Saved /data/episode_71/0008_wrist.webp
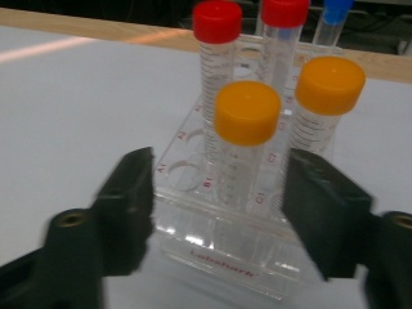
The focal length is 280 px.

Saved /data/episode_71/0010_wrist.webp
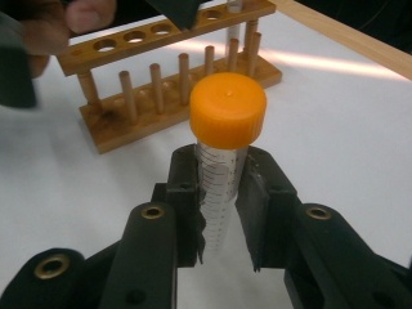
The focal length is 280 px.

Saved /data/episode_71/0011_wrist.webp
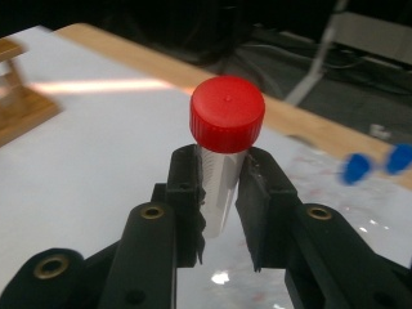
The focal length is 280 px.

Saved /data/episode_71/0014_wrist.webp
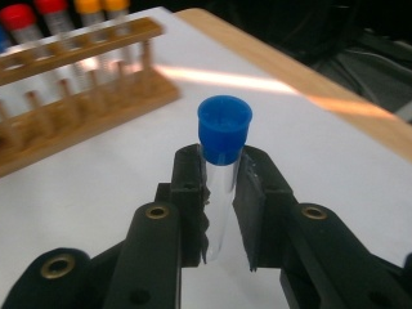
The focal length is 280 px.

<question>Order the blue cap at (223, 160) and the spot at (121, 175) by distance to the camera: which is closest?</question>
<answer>The blue cap at (223, 160).</answer>
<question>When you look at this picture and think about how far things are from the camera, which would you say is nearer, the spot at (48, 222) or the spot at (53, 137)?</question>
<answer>The spot at (48, 222).</answer>
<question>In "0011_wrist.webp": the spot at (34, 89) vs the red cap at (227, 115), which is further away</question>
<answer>The spot at (34, 89).</answer>
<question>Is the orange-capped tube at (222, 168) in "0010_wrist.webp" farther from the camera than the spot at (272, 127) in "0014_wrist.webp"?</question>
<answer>No.</answer>
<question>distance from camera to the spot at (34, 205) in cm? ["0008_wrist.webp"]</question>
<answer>20.3 cm.</answer>
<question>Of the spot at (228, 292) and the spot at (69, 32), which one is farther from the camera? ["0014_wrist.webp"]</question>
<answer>The spot at (69, 32).</answer>
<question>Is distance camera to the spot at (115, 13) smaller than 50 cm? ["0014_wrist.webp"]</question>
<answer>Yes.</answer>
